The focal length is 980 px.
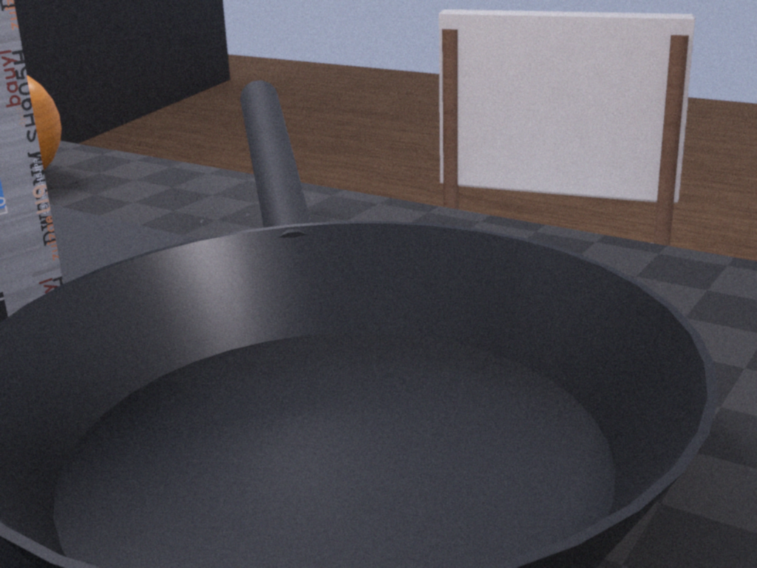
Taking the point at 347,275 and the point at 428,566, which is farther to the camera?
the point at 347,275

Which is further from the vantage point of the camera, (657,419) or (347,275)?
(347,275)

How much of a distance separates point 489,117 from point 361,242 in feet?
4.38

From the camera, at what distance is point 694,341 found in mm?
313

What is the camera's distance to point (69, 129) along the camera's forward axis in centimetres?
420.2

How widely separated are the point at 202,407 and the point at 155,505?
60mm

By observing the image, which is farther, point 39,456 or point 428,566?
point 39,456

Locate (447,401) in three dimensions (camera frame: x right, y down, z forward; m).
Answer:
(0.026, 0.044, 0.364)

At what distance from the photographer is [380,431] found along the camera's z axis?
346 millimetres

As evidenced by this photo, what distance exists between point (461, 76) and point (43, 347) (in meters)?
1.43

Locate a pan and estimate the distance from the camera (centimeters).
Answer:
[343, 397], 36.9 centimeters

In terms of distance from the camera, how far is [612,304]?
0.36m

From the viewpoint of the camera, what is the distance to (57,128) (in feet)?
2.09

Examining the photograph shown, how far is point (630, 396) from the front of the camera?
33.4 cm

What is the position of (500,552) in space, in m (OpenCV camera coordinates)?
(0.035, 0.078, 0.284)

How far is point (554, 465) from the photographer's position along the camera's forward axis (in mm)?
323

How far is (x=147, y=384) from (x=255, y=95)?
0.716ft

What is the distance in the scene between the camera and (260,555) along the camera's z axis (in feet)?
0.94
